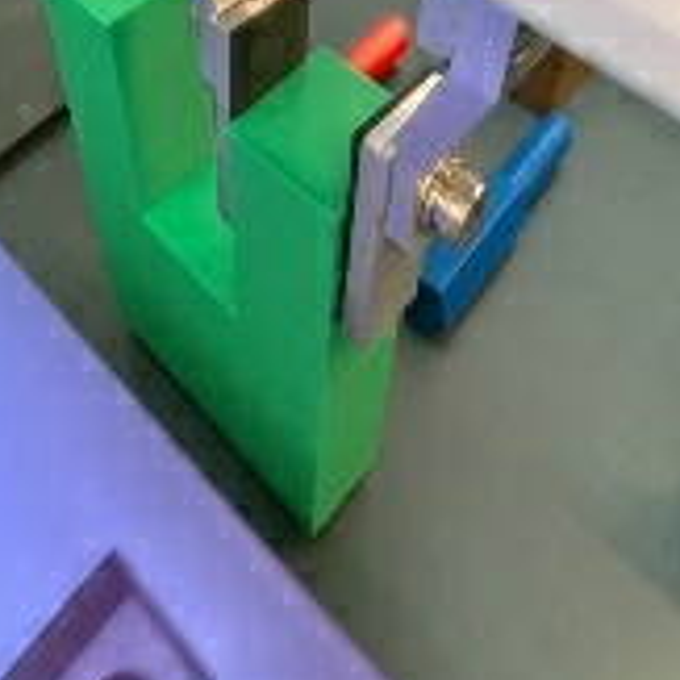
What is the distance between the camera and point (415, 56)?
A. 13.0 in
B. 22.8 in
A. 13.0 in
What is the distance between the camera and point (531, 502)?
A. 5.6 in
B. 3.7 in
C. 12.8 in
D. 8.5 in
D. 8.5 in
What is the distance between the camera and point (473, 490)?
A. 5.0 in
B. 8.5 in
B. 8.5 in
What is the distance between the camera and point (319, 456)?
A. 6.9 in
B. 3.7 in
A. 6.9 in
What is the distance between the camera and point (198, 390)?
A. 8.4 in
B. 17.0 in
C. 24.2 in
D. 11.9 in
A. 8.4 in
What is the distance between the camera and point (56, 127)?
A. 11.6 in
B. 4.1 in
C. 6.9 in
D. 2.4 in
A. 11.6 in
